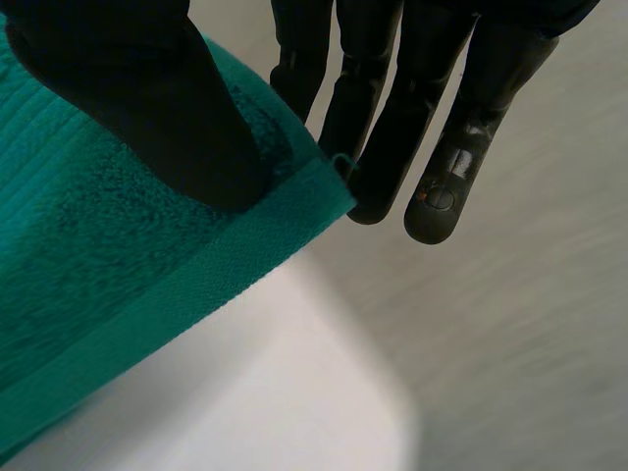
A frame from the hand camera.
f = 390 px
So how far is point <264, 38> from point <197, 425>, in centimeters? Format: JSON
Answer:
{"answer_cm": 53.9}
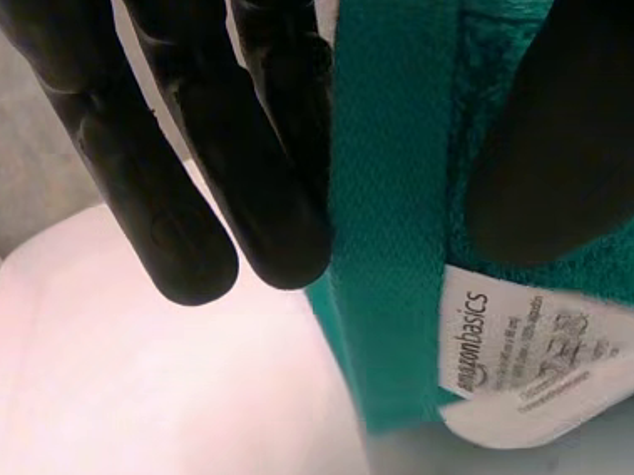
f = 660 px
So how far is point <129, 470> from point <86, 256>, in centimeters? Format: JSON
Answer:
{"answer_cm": 33.2}
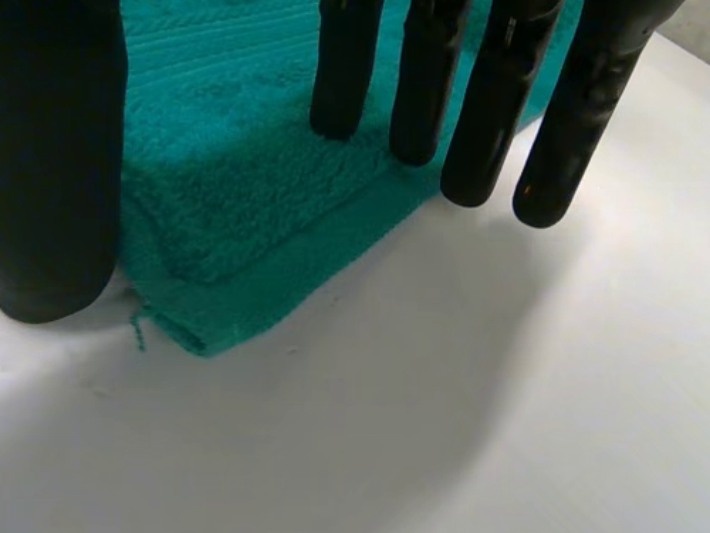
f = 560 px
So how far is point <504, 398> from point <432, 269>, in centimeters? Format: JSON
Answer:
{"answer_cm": 3.7}
